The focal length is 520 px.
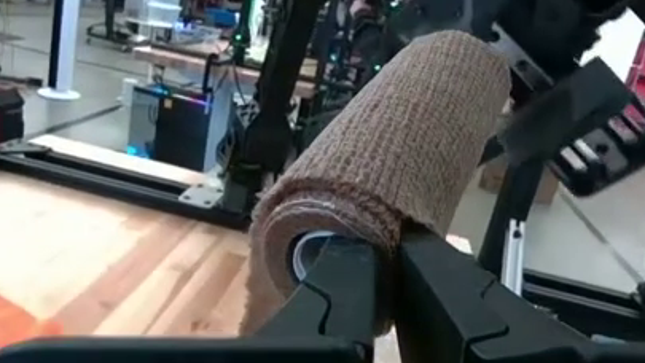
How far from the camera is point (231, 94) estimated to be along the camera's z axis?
235.4 centimetres

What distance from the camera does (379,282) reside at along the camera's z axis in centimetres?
8.5

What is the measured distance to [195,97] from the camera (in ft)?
8.14

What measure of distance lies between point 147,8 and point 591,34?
4246 millimetres

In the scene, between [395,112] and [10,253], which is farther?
[10,253]

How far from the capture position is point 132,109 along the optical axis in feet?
8.70

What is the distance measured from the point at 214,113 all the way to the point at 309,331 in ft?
7.99

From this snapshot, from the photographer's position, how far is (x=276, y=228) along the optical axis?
105 millimetres

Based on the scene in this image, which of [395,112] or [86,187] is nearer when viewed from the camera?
[395,112]

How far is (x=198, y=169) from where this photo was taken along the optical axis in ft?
8.21

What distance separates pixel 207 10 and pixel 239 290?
4.46 m

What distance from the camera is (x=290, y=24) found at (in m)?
0.60

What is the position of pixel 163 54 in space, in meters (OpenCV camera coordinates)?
(-0.711, -0.567, 2.292)

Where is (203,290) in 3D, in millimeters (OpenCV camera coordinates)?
(-132, 121, 583)

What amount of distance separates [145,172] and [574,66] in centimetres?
71.4

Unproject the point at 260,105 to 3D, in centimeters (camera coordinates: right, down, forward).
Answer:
(-8.0, -9.8, 66.6)

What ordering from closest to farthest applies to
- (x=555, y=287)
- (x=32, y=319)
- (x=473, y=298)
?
(x=473, y=298) → (x=32, y=319) → (x=555, y=287)

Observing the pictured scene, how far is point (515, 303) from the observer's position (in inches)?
2.69

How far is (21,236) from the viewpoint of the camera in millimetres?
610

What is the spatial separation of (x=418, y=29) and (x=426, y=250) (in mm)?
177

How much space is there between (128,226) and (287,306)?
670 mm

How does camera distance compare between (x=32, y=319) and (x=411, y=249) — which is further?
(x=32, y=319)

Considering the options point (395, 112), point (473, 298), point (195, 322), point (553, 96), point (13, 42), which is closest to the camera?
point (473, 298)
